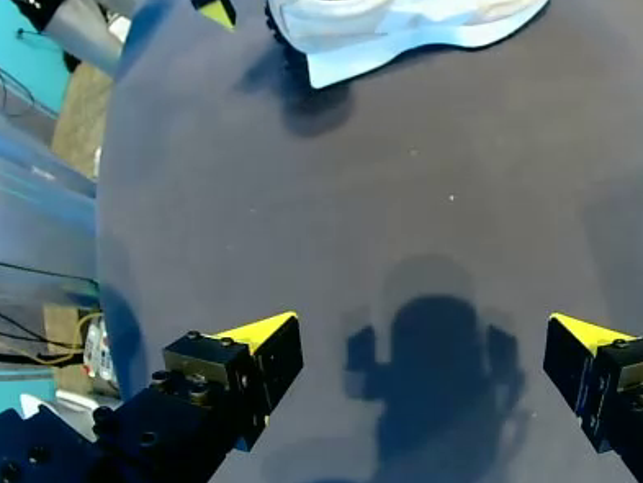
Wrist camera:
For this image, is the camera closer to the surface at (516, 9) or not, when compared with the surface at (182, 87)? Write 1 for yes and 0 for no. 1
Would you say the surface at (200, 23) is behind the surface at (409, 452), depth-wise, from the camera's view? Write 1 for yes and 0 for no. 1
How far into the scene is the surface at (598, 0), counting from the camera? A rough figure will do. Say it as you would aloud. nine inches
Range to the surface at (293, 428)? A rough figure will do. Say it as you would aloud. ten inches
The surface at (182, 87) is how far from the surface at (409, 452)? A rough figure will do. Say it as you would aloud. seventeen inches
